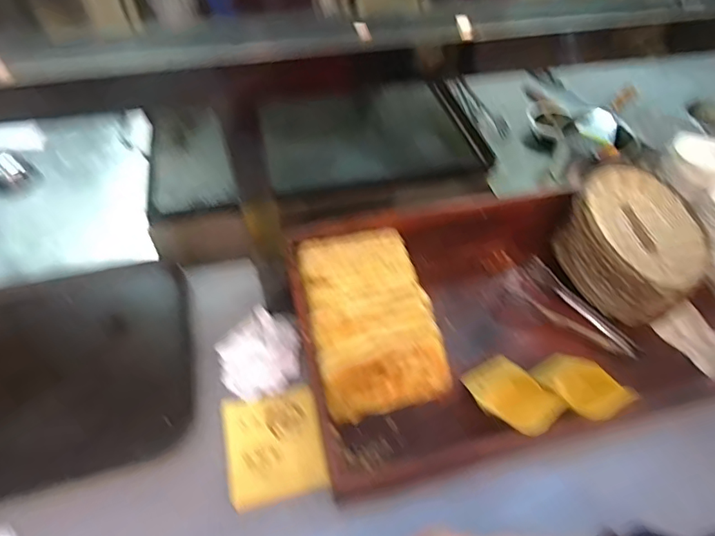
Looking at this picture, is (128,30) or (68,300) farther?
(128,30)

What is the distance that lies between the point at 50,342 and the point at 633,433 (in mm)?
844

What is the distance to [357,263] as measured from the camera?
2.519 feet

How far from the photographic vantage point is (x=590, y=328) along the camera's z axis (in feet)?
2.56

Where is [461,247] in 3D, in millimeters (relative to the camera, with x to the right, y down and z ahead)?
(173, -33, 830)

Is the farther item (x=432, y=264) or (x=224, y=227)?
(x=224, y=227)

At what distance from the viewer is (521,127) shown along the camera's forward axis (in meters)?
1.07

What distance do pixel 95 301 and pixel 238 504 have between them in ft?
1.32

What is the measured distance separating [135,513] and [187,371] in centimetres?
18.9

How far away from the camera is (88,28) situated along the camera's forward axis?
2.13 metres

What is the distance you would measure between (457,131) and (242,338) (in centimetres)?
61.3

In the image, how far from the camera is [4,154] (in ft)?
3.42

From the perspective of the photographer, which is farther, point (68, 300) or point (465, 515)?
point (68, 300)

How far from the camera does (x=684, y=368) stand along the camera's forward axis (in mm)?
722

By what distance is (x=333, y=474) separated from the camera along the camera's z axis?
612mm

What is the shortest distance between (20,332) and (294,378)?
1.352 ft

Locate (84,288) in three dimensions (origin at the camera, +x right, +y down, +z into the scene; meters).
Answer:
(-0.435, 0.034, 0.833)

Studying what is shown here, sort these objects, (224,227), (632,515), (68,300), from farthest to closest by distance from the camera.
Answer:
1. (224,227)
2. (68,300)
3. (632,515)

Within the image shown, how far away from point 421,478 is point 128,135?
763mm

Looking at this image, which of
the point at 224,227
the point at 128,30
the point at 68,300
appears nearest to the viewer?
the point at 68,300

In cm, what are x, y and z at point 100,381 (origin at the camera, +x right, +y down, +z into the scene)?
(-36.0, 16.0, 73.1)

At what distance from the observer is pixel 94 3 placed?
7.189 ft

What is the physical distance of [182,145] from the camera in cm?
98.2
